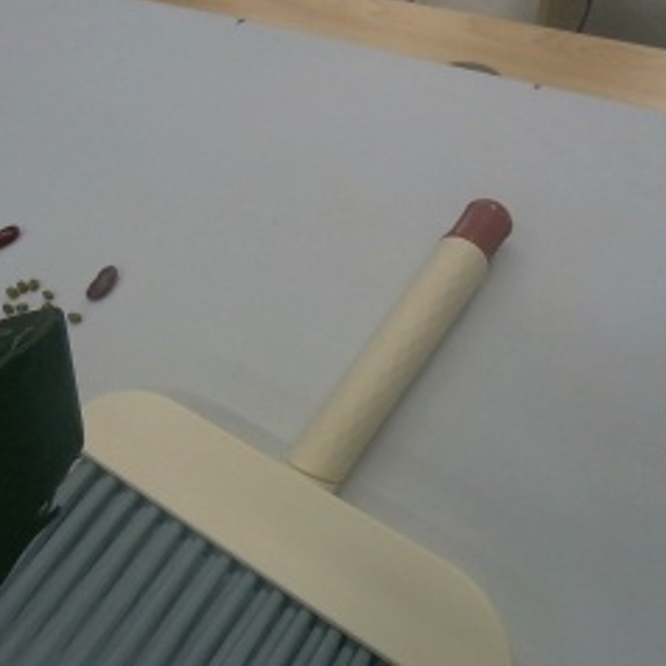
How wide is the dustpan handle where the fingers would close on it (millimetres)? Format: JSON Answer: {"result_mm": 21}
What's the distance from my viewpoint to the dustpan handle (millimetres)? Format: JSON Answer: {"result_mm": 222}
